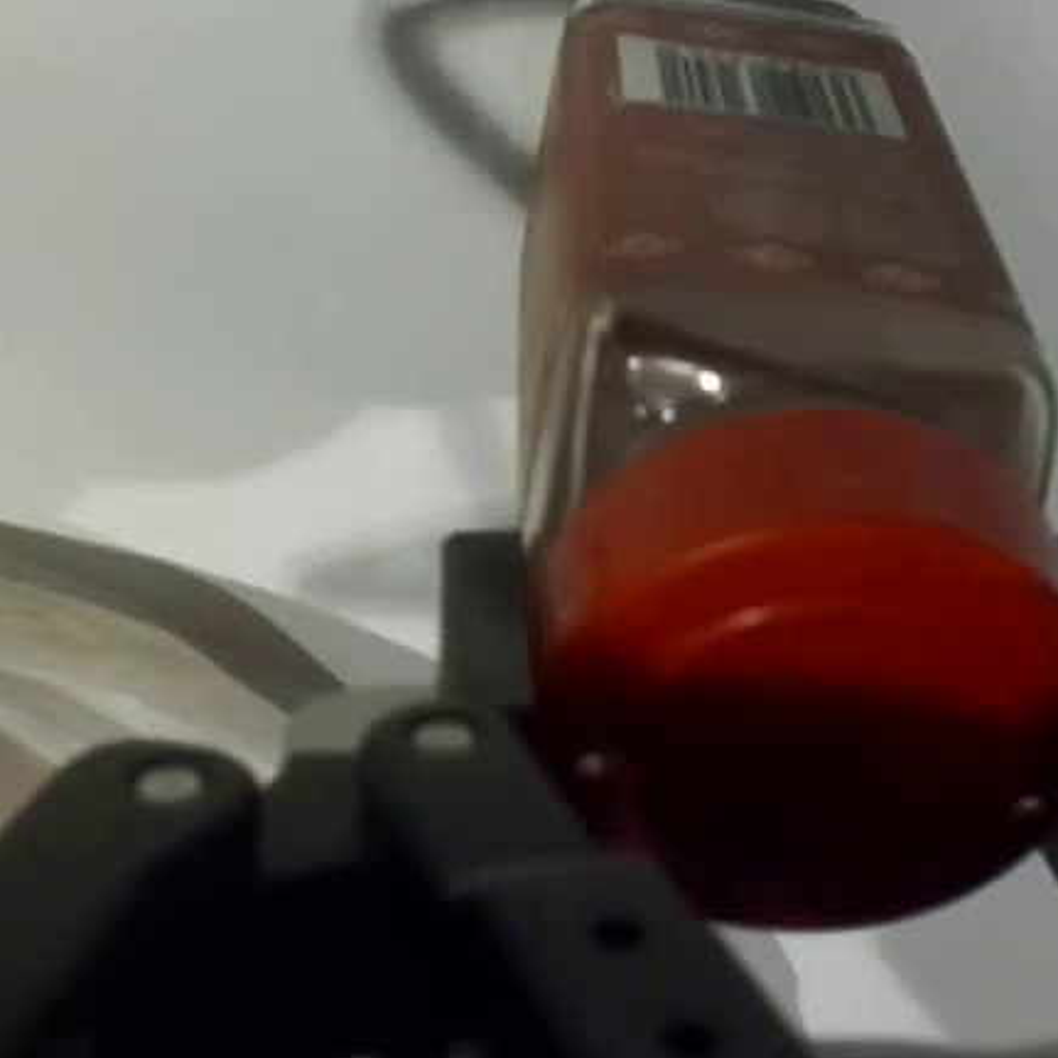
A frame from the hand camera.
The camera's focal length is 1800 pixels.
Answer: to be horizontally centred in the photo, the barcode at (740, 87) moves left.
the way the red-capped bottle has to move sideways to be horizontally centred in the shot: left.
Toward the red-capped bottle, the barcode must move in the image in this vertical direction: down.
